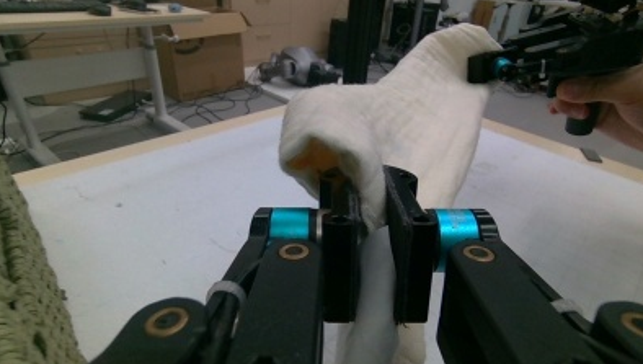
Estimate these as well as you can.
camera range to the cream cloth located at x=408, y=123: 21.0 cm.
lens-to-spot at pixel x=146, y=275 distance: 27.9 cm.
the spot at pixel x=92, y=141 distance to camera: 185.4 cm.
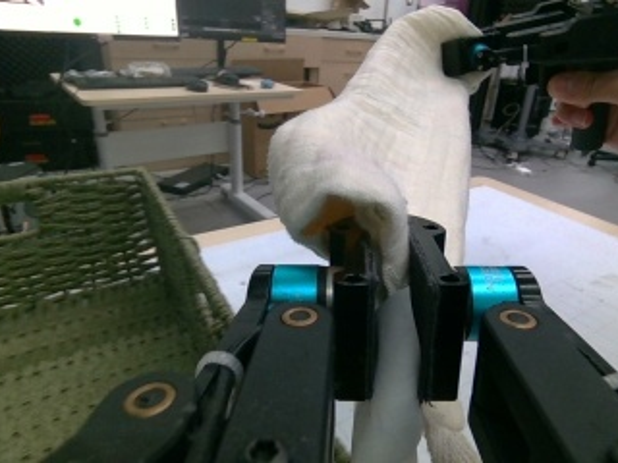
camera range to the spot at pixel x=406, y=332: 9.5 cm.
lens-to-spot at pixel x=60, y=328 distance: 36.9 cm.
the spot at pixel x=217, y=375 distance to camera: 6.6 cm.
